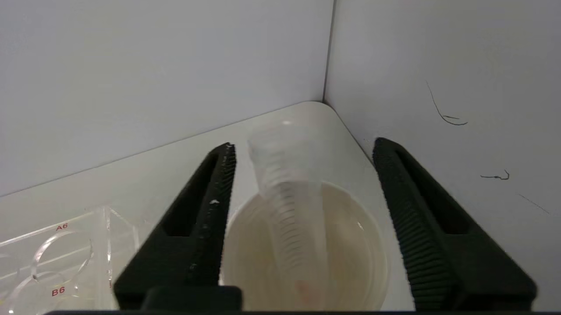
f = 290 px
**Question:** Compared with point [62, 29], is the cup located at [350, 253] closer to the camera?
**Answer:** yes

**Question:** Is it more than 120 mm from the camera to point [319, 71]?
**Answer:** yes

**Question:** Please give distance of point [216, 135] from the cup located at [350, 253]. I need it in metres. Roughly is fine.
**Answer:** about 0.19 m

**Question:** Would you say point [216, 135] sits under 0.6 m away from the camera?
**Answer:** yes

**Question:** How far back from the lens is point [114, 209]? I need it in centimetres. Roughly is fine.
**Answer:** about 25 cm

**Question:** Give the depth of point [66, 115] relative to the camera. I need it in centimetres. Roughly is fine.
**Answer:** about 22 cm

